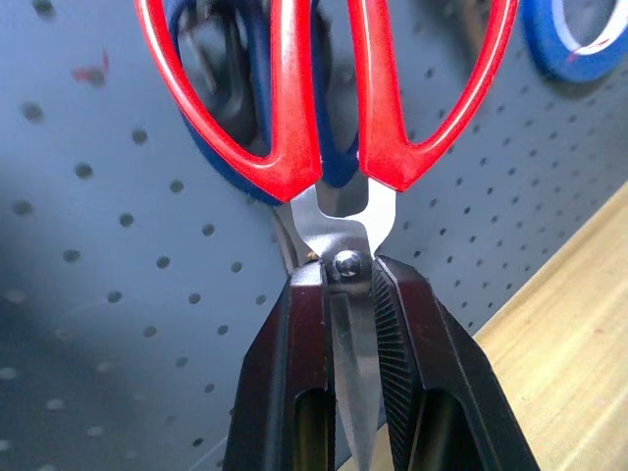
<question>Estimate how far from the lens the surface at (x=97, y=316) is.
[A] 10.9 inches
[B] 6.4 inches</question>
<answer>[B] 6.4 inches</answer>
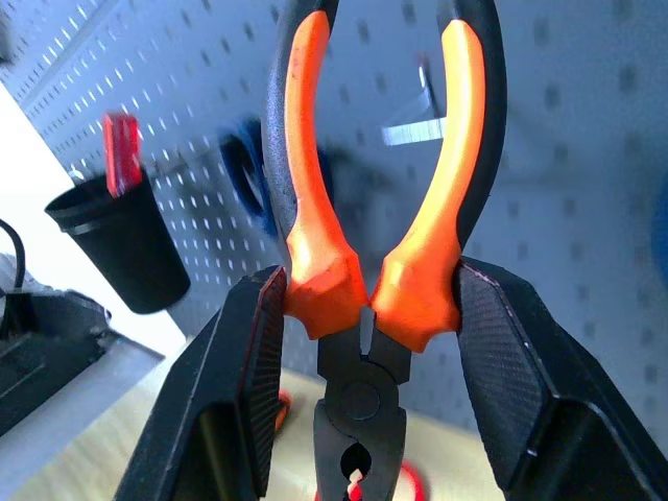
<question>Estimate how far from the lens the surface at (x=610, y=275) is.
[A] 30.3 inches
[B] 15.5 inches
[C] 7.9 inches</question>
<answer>[C] 7.9 inches</answer>
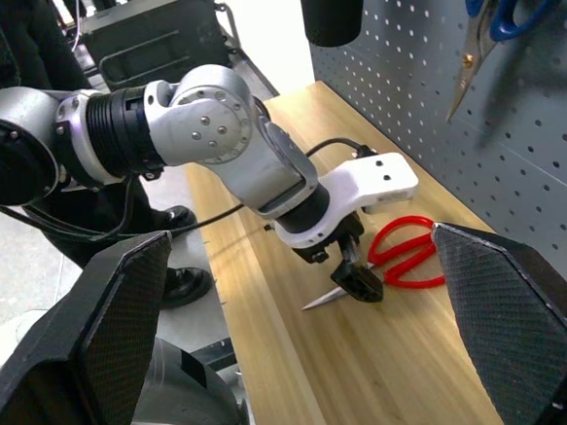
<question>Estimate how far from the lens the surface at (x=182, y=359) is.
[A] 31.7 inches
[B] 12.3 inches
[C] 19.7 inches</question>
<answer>[C] 19.7 inches</answer>
